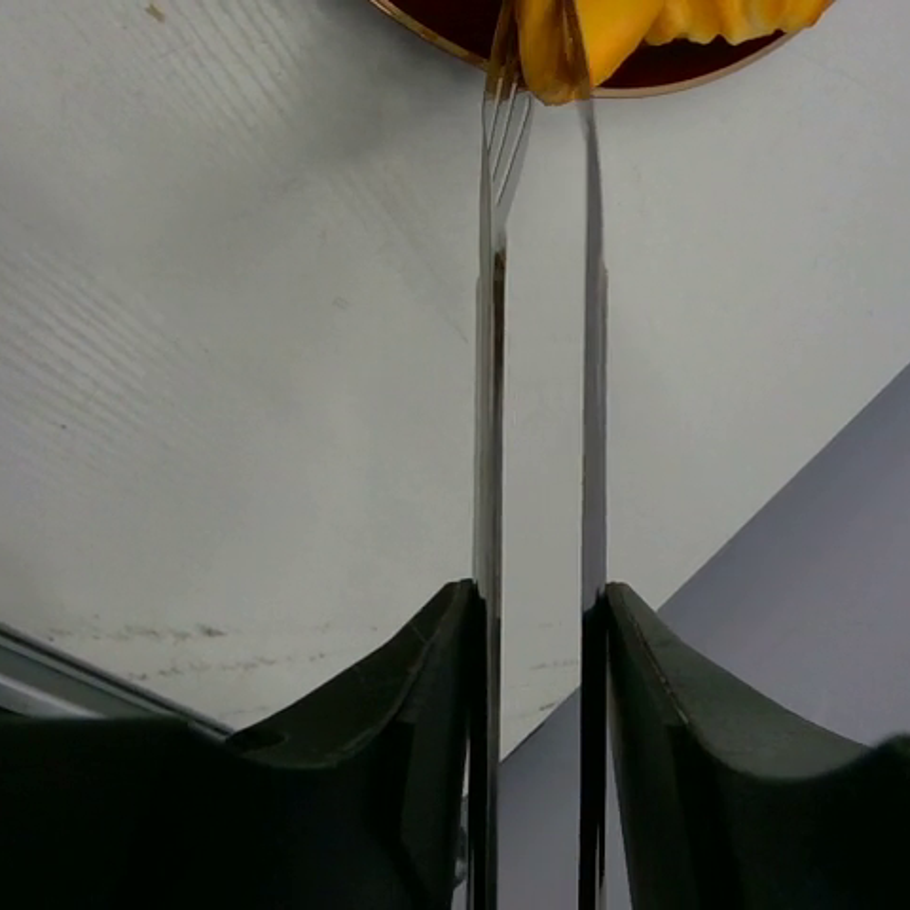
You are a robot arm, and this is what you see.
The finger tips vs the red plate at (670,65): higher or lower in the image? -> lower
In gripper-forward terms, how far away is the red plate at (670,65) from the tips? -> 0.170 m
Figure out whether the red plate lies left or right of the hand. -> right
